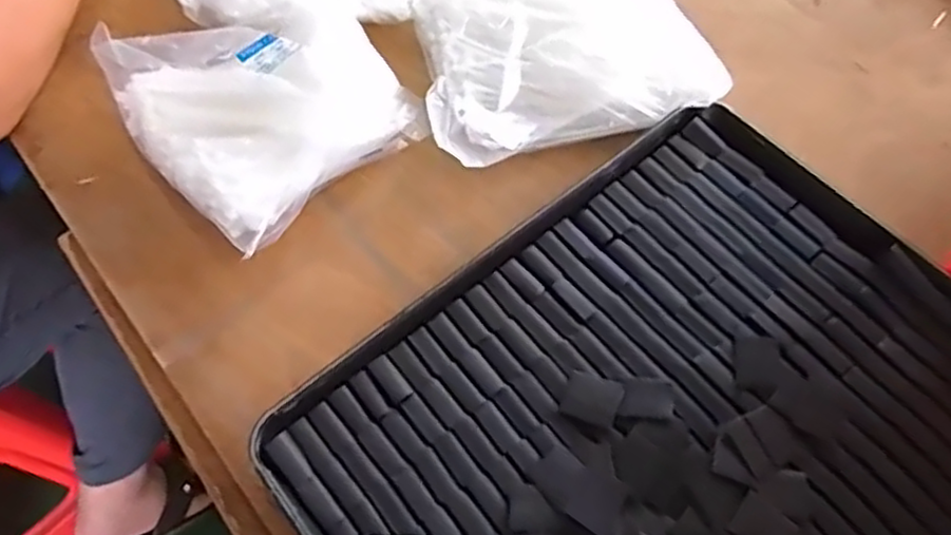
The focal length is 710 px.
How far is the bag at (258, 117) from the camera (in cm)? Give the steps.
Edges: (98, 23), (255, 252)
Physical span ≈ 20.6 cm
Span in pixels = √((255 - 98)² + (252 - 23)²) = 278 px
Distance = focal length × physical span / span in pixels = 710 × 20.6 / 278 = 52.6 cm
